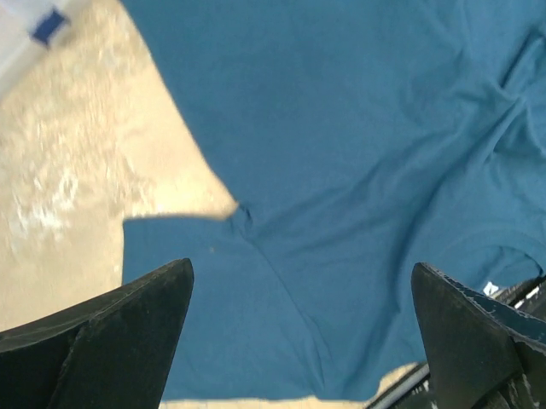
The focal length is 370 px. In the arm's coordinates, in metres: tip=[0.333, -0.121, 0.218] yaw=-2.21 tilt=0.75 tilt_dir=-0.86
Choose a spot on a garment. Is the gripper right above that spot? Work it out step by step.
Garment: at (428, 131)
Where the gripper would land: (268, 209)
Offset right in the image: about 0.152 m
Offset up in the image: about 0.073 m
Image right, in the arm's axes = (cos(yaw), sin(yaw)) = (cos(-2.21), sin(-2.21)) = (-0.597, -0.803)
Image up, in the arm's axes = (-sin(yaw), cos(yaw)) = (0.803, -0.597)
Move = offset right * image right + offset up * image up = 0.152 * (-0.597, -0.803) + 0.073 * (0.803, -0.597) = (-0.032, -0.166) m
Goal = tip + move = (0.333, -0.121) + (-0.032, -0.166) = (0.301, -0.287) m
Distance to move = sqrt((-0.032)^2 + (-0.166)^2) = 0.169 m
Lined up (within 0.02 m)? 0.169 >= 0.02, so no
